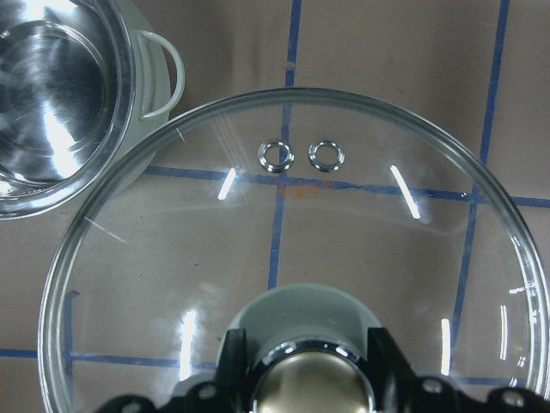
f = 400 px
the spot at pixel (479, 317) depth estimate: 475 mm
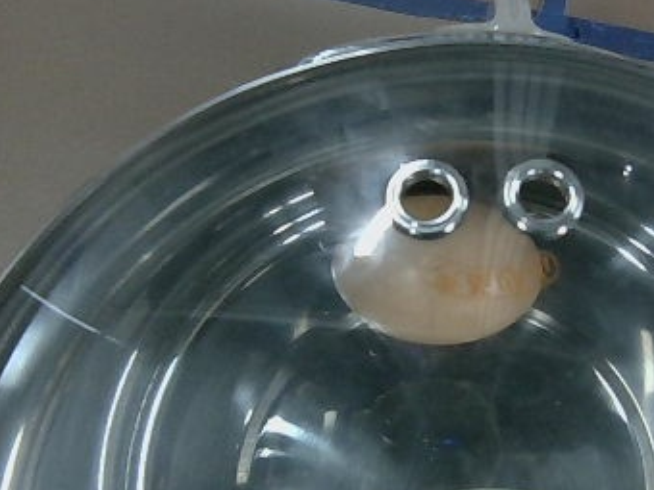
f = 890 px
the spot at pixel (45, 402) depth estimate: 207 mm
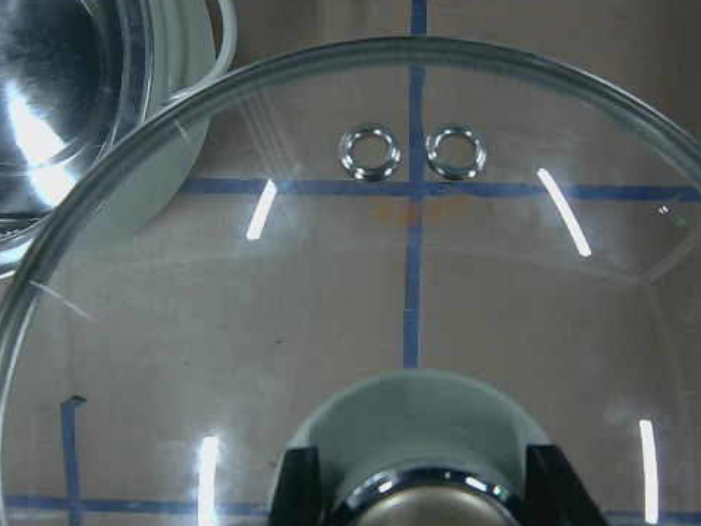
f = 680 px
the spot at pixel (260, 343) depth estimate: 475 mm
